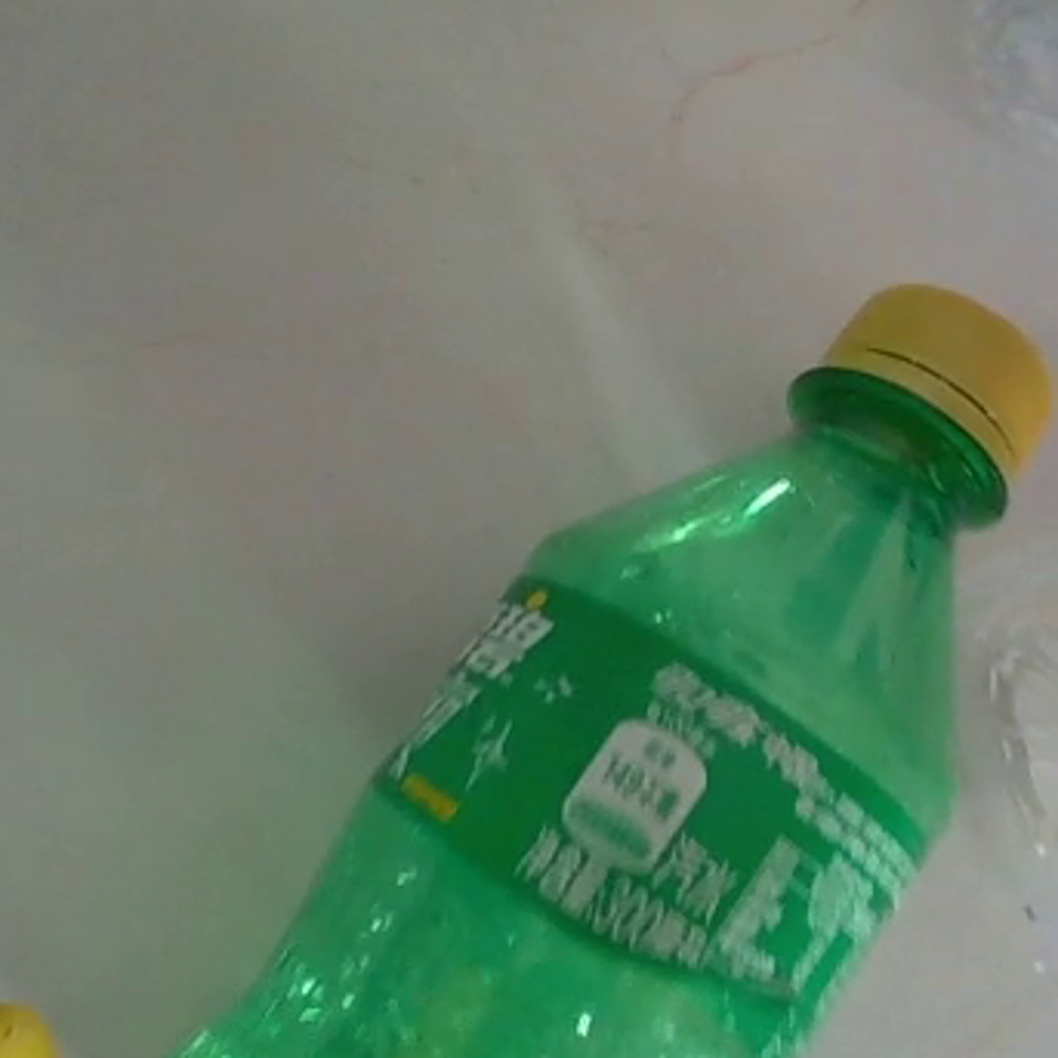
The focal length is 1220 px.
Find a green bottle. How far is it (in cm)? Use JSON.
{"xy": [593, 908], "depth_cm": 12.1}
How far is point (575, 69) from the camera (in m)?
0.190
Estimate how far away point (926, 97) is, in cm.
20.0
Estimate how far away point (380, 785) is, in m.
0.135
